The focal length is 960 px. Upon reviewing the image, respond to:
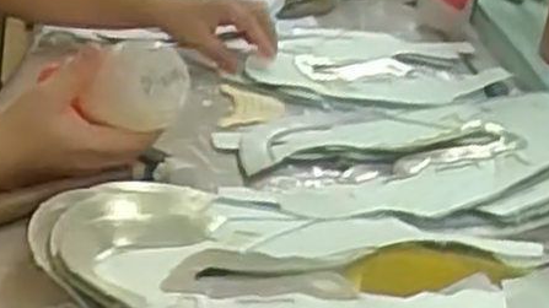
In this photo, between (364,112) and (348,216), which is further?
(364,112)

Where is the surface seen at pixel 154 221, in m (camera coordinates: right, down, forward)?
(-0.080, 0.045, 0.639)

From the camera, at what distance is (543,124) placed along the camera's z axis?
757 millimetres

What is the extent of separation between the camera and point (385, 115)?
2.682 feet

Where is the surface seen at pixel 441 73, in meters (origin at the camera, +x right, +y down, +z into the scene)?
(0.171, -0.083, 0.985)

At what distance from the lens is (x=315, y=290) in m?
0.54

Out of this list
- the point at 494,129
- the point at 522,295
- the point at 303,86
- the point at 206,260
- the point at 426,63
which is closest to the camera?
the point at 522,295

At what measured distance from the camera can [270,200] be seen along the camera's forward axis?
2.278ft

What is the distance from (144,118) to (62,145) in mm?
66

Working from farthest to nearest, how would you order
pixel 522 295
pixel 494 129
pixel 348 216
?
pixel 494 129 → pixel 348 216 → pixel 522 295

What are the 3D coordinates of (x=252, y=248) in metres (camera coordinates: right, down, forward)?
(-0.014, 0.060, 0.612)

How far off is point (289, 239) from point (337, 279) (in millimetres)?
84

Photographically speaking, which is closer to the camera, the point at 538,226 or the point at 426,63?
the point at 538,226

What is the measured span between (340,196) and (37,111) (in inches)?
8.78

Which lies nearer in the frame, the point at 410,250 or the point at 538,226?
the point at 410,250

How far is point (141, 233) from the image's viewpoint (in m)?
0.63

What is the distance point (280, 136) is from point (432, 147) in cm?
12.6

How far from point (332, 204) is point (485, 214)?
0.353ft

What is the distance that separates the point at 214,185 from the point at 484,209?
0.636 ft

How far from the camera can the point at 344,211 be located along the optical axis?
0.67m

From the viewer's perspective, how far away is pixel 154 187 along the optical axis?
670mm

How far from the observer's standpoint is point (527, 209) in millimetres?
674

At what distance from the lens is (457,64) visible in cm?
100.2
